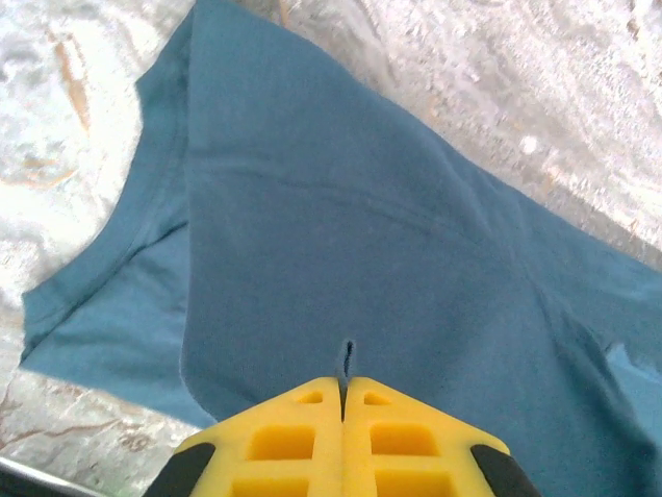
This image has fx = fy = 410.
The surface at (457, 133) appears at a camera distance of 0.240 metres.
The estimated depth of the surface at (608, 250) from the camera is 0.260 metres.
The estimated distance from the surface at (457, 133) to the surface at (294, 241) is 0.116 metres.
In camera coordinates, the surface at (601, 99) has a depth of 0.236 metres.
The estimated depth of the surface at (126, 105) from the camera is 0.229 metres.
